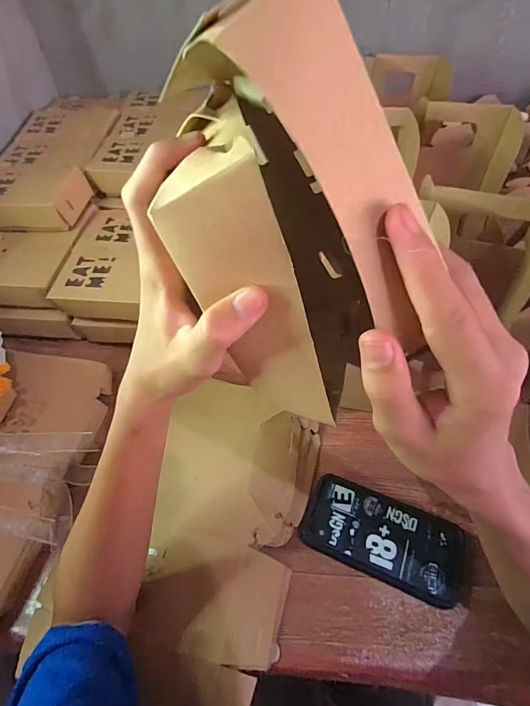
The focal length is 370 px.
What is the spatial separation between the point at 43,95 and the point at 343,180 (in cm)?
83.2

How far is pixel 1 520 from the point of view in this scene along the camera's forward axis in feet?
1.17

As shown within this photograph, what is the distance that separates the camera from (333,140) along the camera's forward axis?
12.0 centimetres

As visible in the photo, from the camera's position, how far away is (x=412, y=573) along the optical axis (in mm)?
345

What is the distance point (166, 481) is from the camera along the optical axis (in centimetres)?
38.7

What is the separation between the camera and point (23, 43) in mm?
641

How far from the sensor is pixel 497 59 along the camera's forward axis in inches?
24.66

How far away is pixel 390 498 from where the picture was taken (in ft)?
1.28

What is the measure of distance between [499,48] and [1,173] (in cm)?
80.7

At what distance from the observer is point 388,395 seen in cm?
15.5

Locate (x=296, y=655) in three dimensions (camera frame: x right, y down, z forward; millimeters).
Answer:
(28, 263, 325)

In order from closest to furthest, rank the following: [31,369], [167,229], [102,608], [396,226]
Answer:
1. [396,226]
2. [167,229]
3. [102,608]
4. [31,369]

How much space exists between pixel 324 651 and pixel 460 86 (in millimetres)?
854

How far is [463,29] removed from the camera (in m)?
0.60

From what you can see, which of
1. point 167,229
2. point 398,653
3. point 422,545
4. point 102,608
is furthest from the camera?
point 422,545

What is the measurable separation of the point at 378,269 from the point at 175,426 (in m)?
0.31

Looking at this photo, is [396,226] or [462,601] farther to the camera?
[462,601]

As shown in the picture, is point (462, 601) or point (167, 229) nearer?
point (167, 229)

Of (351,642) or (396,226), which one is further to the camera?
(351,642)

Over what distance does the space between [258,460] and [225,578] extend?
0.11m

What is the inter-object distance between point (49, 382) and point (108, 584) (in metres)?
0.27

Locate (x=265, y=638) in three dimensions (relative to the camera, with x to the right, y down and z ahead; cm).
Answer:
(0.1, 24.8, 32.4)

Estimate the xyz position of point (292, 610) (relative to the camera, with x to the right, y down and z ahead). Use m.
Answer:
(0.025, 0.236, 0.342)
